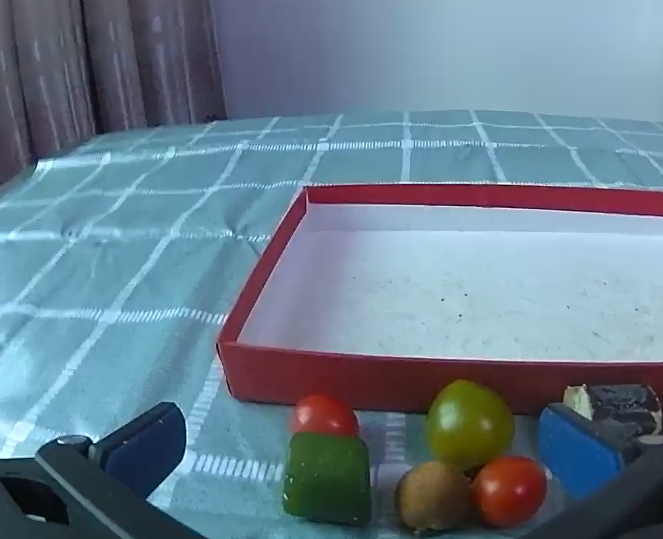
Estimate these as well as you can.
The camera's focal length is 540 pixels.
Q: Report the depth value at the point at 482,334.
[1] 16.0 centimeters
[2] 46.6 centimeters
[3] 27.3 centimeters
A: [3]
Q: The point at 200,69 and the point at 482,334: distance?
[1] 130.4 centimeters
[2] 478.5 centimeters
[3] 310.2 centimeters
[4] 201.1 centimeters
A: [1]
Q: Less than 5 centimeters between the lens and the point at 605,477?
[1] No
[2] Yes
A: [1]
